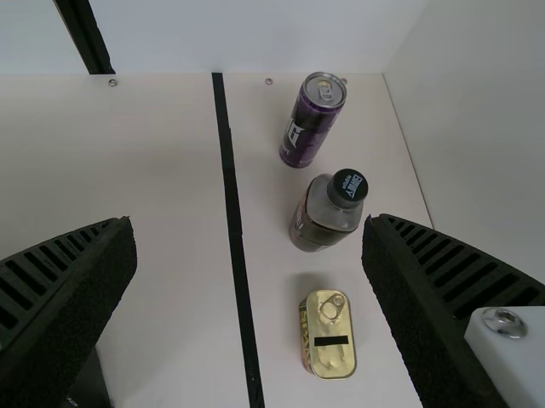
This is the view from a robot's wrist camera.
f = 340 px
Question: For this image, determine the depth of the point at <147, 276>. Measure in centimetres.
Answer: 43.4 centimetres

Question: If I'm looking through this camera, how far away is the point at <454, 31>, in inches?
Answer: 18.1 inches

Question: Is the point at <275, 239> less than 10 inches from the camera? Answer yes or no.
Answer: no

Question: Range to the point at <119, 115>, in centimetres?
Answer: 51.6 centimetres

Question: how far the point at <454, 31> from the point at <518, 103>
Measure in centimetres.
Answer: 15.4 centimetres

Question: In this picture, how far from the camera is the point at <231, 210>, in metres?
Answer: 0.486 metres

